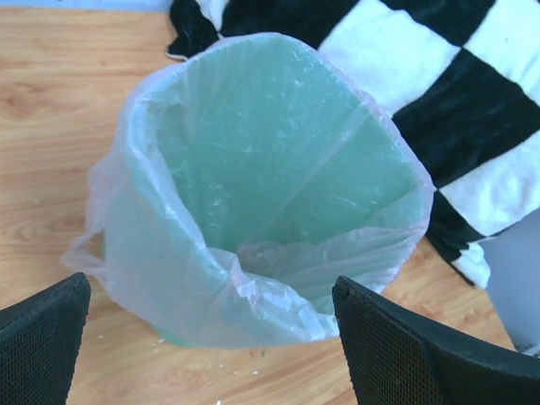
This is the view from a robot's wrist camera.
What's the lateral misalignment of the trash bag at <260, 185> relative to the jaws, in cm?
Right by 4.9 centimeters.
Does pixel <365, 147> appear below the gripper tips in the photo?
No.
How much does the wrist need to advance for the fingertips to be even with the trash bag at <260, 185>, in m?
0.232 meters.
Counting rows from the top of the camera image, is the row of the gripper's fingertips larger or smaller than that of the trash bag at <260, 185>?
Larger.
